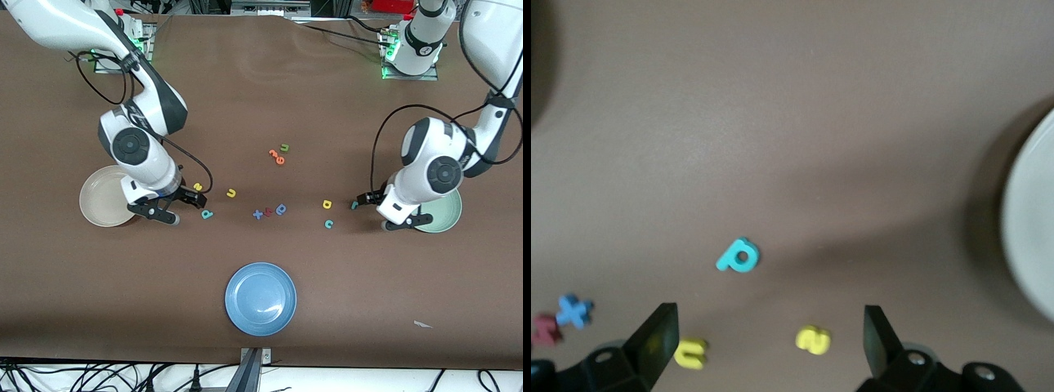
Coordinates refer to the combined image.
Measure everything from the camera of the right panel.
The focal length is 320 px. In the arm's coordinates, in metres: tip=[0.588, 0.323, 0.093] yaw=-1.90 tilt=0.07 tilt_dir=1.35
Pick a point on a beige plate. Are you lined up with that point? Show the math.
Beige plate: pixel (1034, 237)
Where the gripper would land: (788, 255)
Error right in the image ≈ 0.188 m
Error up in the image ≈ 0.019 m
Image right, in the arm's axes = (cos(yaw), sin(yaw)) = (cos(-1.90), sin(-1.90)) = (-0.323, -0.946)
Image up, in the arm's axes = (-sin(yaw), cos(yaw)) = (0.946, -0.323)
Move = error right × image right + error up × image up = 0.188 × (-0.323, -0.946) + 0.019 × (0.946, -0.323) = (-0.043, -0.184) m
Goal = tip + move = (0.588, 0.323) + (-0.043, -0.184) = (0.545, 0.139) m
Distance to move = √((-0.043)² + (-0.184)²) = 0.189 m
Lined up (within 0.02 m)? 0.189 ≥ 0.02, so no
